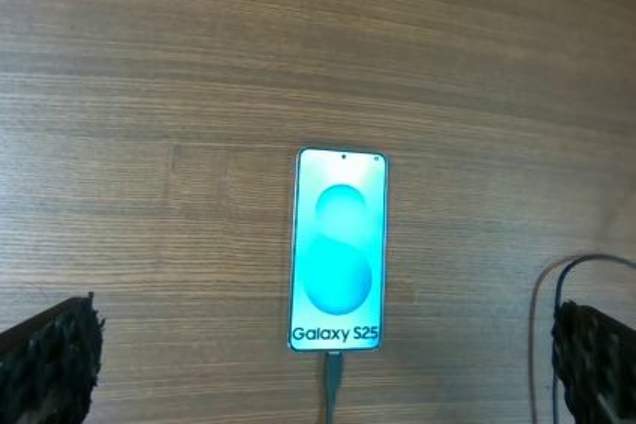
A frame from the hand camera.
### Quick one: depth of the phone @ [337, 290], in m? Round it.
Somewhere near 0.36 meters.

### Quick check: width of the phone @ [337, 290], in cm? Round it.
Somewhere near 7 centimeters.

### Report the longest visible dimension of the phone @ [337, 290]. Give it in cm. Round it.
14 centimeters.

